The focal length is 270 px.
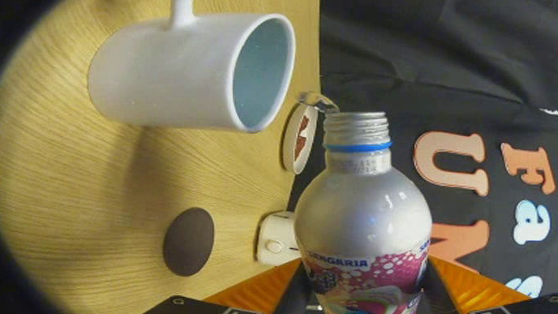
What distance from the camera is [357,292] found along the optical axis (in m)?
0.102

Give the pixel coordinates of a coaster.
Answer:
(189,240)

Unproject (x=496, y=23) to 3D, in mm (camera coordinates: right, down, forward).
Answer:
(600, -491, 496)

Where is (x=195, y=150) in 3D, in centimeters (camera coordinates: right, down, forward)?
(-8.3, -0.8, 25.2)

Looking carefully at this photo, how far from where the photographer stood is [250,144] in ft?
1.267

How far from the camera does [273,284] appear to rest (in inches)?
4.59

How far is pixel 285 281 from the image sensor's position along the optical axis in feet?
0.391

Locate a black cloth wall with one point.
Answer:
(451, 26)

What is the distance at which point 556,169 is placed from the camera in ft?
2.002

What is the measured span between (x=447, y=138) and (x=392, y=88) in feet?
0.942

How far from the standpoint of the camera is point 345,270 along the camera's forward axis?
0.101 metres

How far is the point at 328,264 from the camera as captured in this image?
105 millimetres

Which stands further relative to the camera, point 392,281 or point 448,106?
point 448,106

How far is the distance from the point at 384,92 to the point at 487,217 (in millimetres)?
619

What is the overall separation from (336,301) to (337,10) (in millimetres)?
820

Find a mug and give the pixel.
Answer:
(191, 70)

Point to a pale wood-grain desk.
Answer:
(77, 188)

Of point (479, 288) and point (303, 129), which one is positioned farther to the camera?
point (303, 129)

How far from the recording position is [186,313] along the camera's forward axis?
0.082 meters

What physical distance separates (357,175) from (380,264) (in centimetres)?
4.4

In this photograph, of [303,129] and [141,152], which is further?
[303,129]

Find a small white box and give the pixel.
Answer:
(277, 238)
